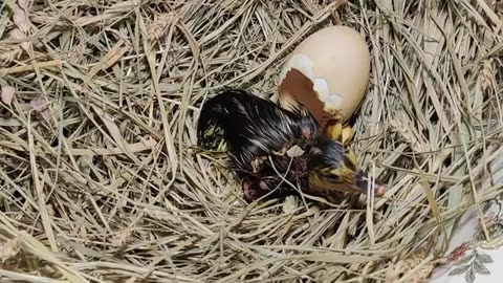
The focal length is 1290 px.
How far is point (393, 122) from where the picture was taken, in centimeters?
The depth is 74.7 cm.
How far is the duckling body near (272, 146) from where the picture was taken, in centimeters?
The depth is 73.9 cm.
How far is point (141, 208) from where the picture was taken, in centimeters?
The depth is 74.1 cm.
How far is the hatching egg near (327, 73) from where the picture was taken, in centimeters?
The depth is 73.3 cm.
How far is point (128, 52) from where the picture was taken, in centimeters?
The depth is 78.4 cm.
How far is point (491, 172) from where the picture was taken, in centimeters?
The depth is 70.4 cm.
